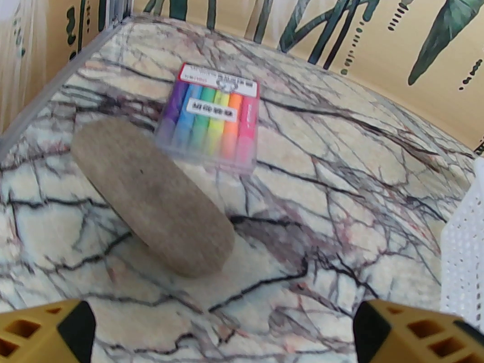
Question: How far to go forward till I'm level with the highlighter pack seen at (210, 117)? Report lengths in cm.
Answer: 22.1cm.

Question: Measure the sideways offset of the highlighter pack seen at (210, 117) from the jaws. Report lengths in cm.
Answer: Right 0.1cm.

